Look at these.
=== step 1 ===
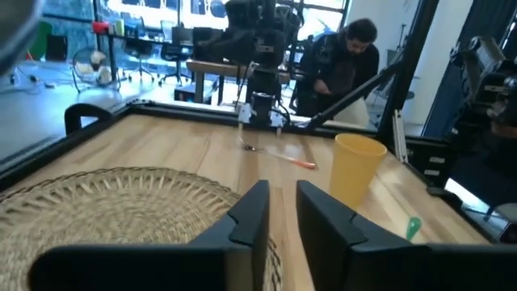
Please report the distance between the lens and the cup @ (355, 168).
40.4 cm
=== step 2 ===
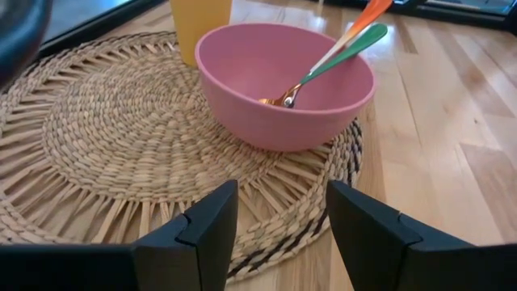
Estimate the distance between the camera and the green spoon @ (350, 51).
23.7 cm
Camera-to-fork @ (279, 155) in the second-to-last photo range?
60.1 cm
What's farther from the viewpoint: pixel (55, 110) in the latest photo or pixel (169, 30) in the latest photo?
pixel (169, 30) in the latest photo
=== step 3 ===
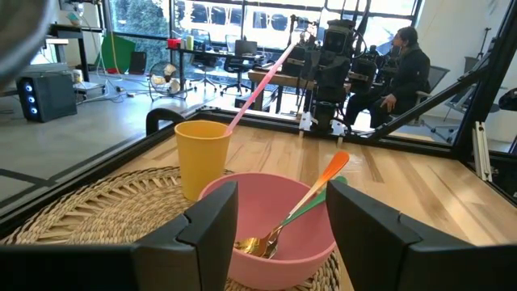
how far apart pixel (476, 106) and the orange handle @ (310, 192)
59.3 cm
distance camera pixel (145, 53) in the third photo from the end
403.9 cm
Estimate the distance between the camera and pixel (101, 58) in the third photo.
444.0 cm
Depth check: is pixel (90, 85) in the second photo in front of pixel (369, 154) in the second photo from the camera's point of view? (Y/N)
N
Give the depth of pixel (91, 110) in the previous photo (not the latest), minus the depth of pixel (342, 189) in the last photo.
16.4 cm
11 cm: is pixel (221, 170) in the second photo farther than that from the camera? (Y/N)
Y
